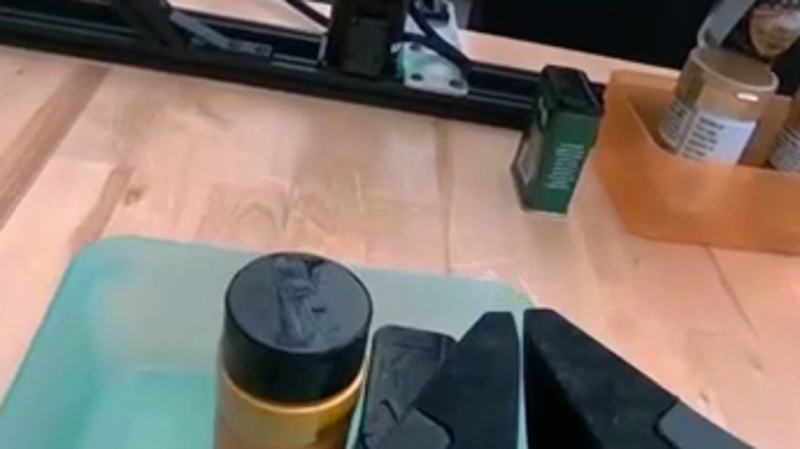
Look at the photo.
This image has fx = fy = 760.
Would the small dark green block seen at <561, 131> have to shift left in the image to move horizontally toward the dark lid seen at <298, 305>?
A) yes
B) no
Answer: A
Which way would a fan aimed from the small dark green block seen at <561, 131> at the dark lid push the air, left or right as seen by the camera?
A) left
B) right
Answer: A
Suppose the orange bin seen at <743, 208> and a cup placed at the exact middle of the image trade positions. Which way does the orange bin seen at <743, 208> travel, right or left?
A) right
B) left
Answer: B
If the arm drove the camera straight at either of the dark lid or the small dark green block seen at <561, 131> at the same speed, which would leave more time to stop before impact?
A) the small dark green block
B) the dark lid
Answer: A
